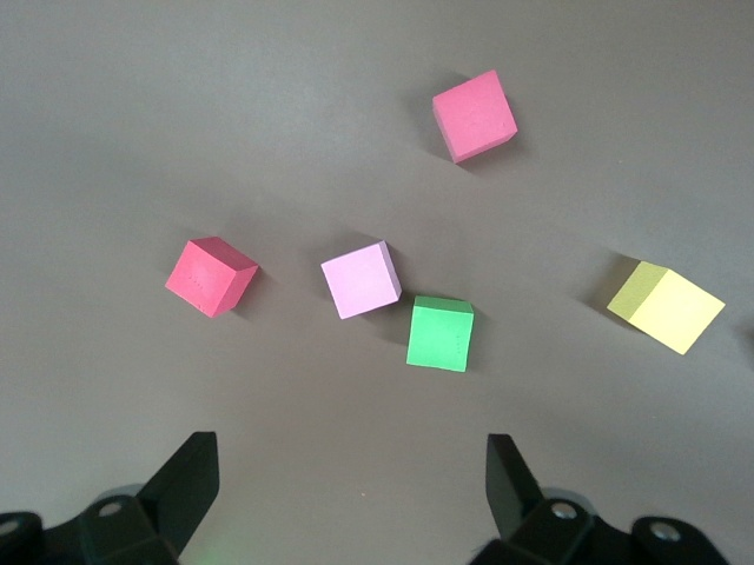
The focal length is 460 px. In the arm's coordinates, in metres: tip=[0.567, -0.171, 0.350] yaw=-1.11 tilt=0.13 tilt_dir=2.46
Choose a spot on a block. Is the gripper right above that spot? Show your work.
Block: at (473, 112)
Going straight down, the gripper lands at: (408, 297)
Offset right in the image ≈ 0.064 m
Offset up in the image ≈ 0.184 m
Image right, in the arm's axes = (cos(yaw), sin(yaw)) = (cos(-1.11), sin(-1.11)) = (0.445, -0.896)
Image up, in the arm's axes = (-sin(yaw), cos(yaw)) = (0.896, 0.445)
Move = offset right × image right + offset up × image up = 0.064 × (0.445, -0.896) + 0.184 × (0.896, 0.445) = (0.193, 0.025) m
New position = tip + move = (0.567, -0.171) + (0.193, 0.025) = (0.760, -0.146) m
Distance to move = √(0.193² + 0.025²) = 0.195 m
Lined up (within 0.02 m)? 0.195 ≥ 0.02, so no
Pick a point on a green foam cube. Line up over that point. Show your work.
Green foam cube: at (441, 320)
Going straight down, the gripper lands at: (408, 297)
Offset right in the image ≈ 0.036 m
Offset up in the image ≈ -0.013 m
Image right, in the arm's axes = (cos(yaw), sin(yaw)) = (cos(-1.11), sin(-1.11)) = (0.445, -0.896)
Image up, in the arm's axes = (-sin(yaw), cos(yaw)) = (0.896, 0.445)
Move = offset right × image right + offset up × image up = 0.036 × (0.445, -0.896) + (-0.013) × (0.896, 0.445) = (0.004, -0.038) m
New position = tip + move = (0.567, -0.171) + (0.004, -0.038) = (0.571, -0.209) m
Distance to move = √(0.004² + (-0.038)²) = 0.038 m
Lined up before moving (within 0.02 m)? 0.038 ≥ 0.02, so no
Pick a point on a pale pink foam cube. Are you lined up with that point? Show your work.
Pale pink foam cube: at (213, 273)
Going straight down, the gripper lands at: (408, 297)
Offset right in the image ≈ -0.199 m
Offset up in the image ≈ 0.035 m
Image right, in the arm's axes = (cos(yaw), sin(yaw)) = (cos(-1.11), sin(-1.11)) = (0.445, -0.896)
Image up, in the arm's axes = (-sin(yaw), cos(yaw)) = (0.896, 0.445)
Move = offset right × image right + offset up × image up = -0.199 × (0.445, -0.896) + 0.035 × (0.896, 0.445) = (-0.057, 0.194) m
New position = tip + move = (0.567, -0.171) + (-0.057, 0.194) = (0.510, 0.023) m
Distance to move = √((-0.057)² + 0.194²) = 0.202 m
Lined up (within 0.02 m)? 0.202 ≥ 0.02, so no
